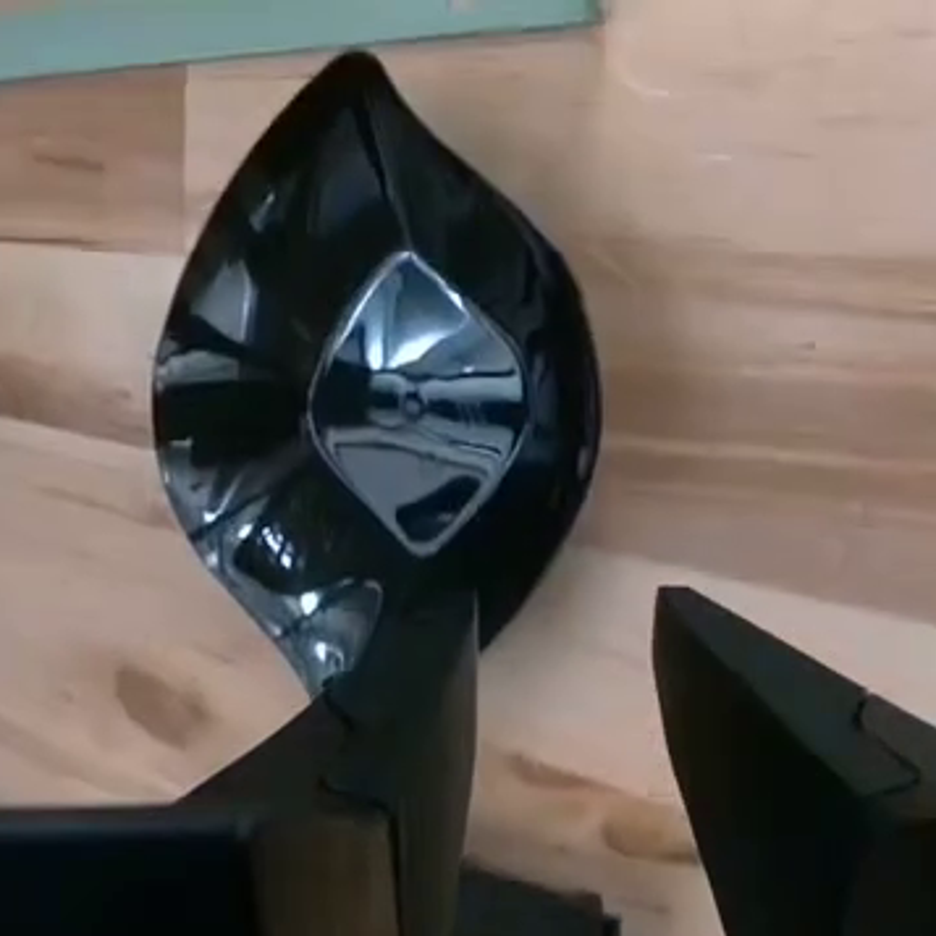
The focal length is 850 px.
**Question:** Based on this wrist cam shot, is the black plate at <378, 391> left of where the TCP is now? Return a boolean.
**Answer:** true

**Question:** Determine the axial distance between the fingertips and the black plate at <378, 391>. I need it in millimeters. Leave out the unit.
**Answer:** 34

